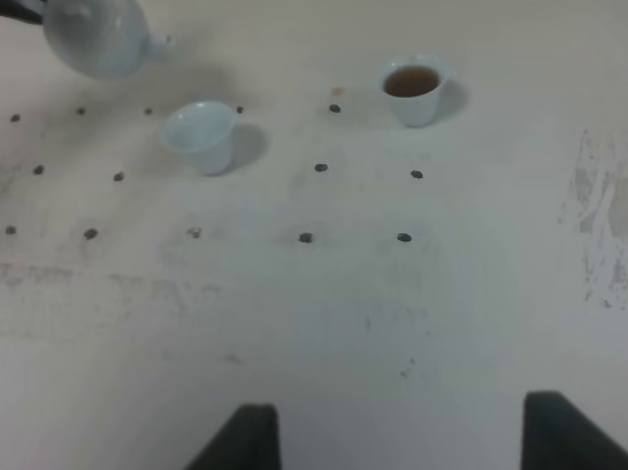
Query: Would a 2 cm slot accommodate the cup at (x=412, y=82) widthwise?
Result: no
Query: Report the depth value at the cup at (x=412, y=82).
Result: The depth is 54.9 cm.
